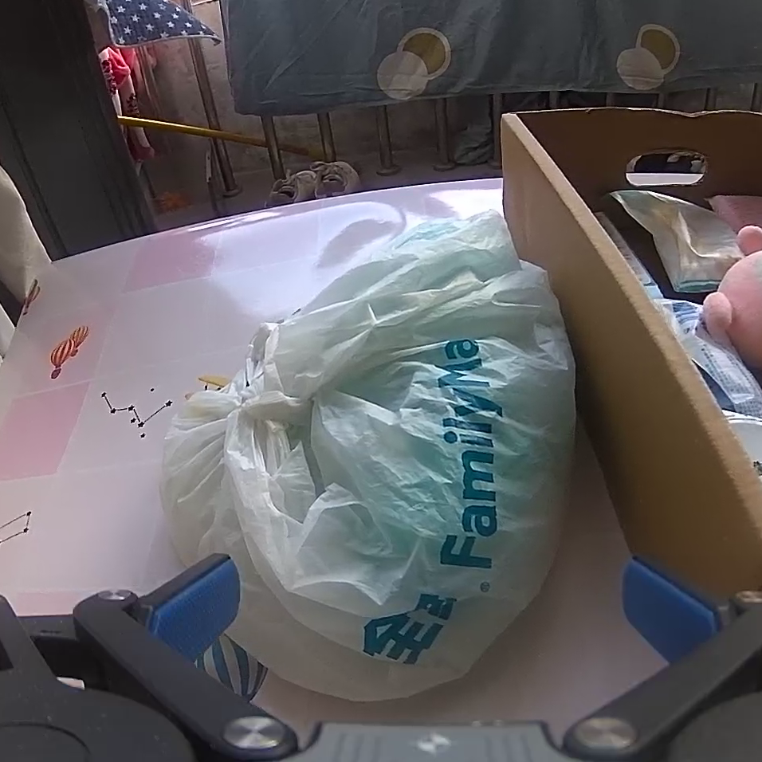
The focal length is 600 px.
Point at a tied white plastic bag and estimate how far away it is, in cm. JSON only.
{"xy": [379, 473], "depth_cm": 23.8}
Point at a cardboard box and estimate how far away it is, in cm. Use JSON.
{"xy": [689, 497], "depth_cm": 21.1}
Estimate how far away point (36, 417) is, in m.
0.41
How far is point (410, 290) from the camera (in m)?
0.28
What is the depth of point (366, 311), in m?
0.27
